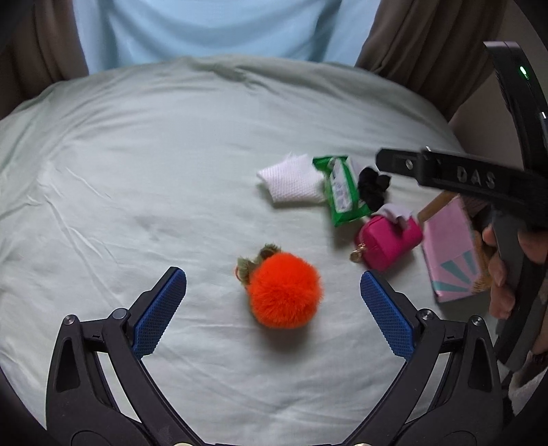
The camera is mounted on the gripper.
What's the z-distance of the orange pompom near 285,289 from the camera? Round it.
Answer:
17cm
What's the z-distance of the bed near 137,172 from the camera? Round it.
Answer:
27cm
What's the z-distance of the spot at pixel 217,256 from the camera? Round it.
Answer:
24cm
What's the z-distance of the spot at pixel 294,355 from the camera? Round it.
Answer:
19cm
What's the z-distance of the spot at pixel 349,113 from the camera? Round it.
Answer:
43cm
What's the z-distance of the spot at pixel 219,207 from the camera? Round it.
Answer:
27cm
